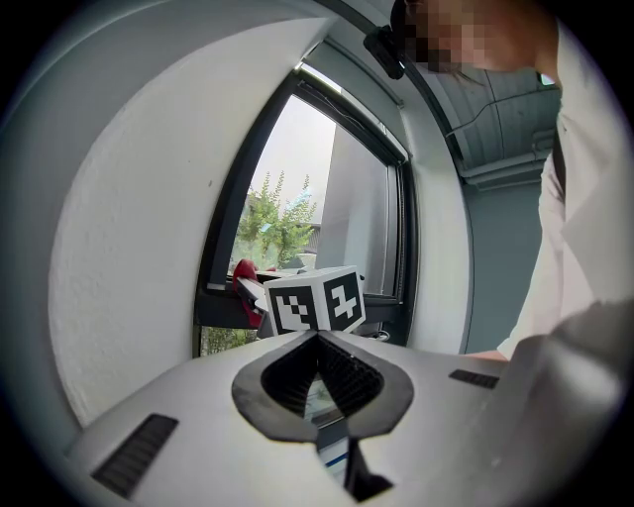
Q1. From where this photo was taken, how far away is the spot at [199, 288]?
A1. Approximately 22.6cm

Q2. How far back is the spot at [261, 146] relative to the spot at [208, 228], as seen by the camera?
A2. Approximately 8.6cm

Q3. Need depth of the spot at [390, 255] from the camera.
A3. Approximately 65.9cm

